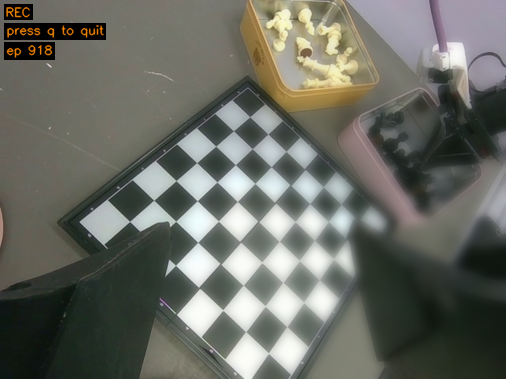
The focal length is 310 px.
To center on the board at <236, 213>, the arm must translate left.
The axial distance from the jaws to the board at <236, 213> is 14 centimeters.
